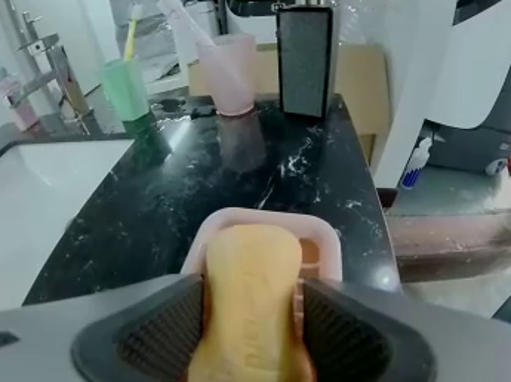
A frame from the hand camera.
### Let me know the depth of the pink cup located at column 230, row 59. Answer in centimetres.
25.9 cm

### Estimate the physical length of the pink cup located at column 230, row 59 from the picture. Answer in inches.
4.1 in

